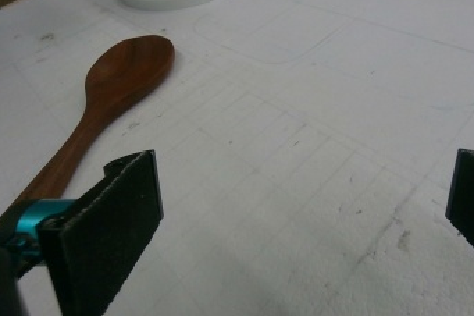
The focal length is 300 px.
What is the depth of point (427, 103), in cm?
20.0
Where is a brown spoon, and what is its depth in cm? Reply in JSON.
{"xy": [131, 68], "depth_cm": 27.4}
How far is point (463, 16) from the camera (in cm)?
26.0
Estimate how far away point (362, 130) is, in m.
0.19
